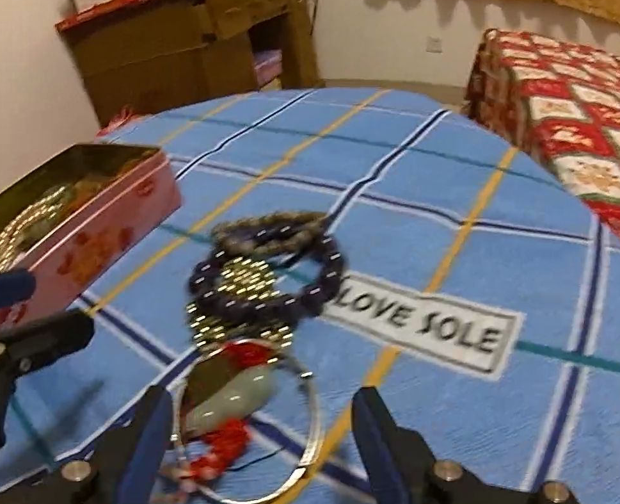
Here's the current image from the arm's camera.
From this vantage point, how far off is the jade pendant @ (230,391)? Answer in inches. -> 5.9 inches
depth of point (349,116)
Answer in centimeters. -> 36.4 centimeters
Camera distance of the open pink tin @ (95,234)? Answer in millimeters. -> 224 millimeters
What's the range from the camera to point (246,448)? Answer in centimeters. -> 13.5 centimeters
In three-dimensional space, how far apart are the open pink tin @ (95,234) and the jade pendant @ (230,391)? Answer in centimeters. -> 14.7 centimeters
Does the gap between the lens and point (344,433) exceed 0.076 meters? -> yes
